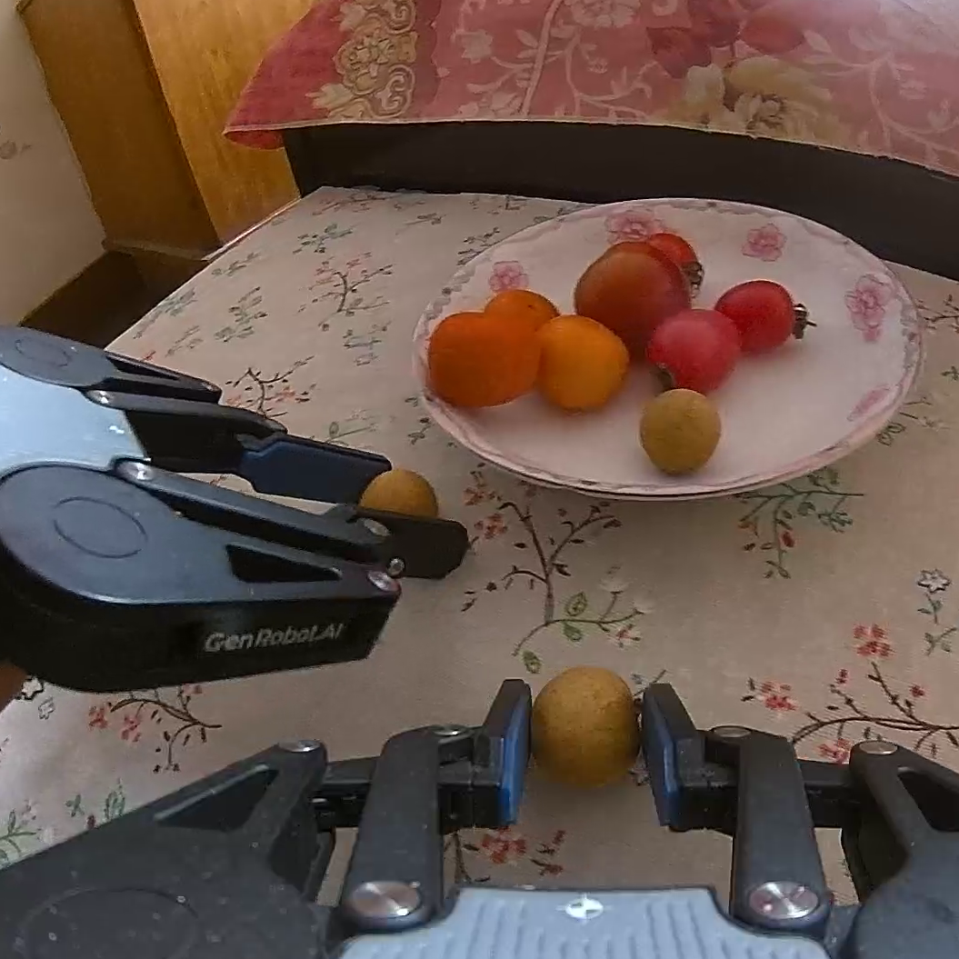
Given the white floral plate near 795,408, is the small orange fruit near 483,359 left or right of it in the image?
left
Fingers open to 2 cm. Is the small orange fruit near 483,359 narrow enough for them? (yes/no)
no
